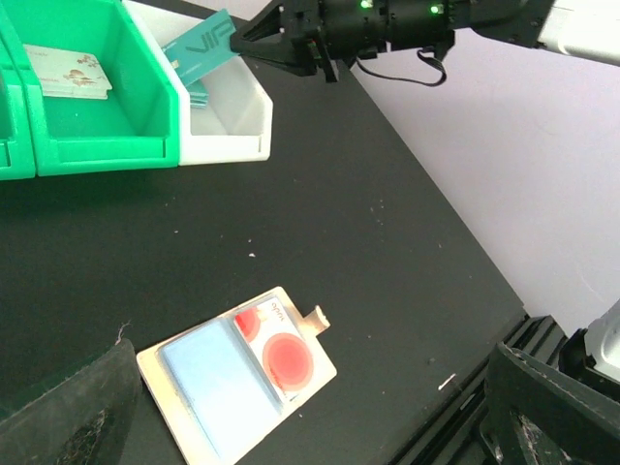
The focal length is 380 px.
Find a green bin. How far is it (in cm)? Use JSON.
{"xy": [110, 128], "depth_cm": 38.1}
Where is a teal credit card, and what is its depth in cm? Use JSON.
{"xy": [201, 50], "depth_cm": 39.2}
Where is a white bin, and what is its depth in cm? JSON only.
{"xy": [207, 142], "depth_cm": 39.1}
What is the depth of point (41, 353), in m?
0.250
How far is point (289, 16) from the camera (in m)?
0.329
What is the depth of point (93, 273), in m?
0.297
